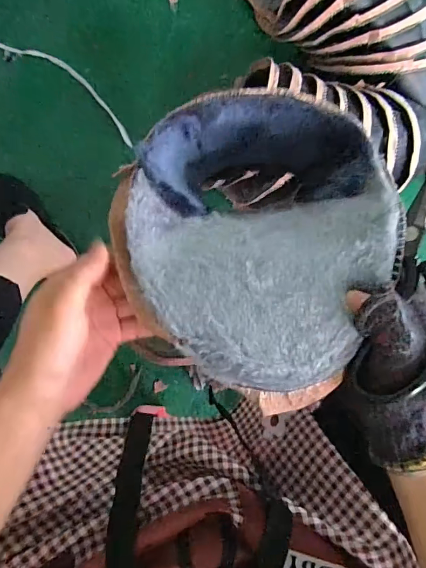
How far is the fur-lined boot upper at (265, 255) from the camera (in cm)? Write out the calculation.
Opposite edges: (267, 92), (267, 416)
Real size ≈ 24.4 cm
Size in pixels = 416 − 92 = 324 px
Focal length ≈ 400 px
Distance from the camera = focal length × real size / size in pixels = 400 × 24.4 / 324 = 30.1 cm
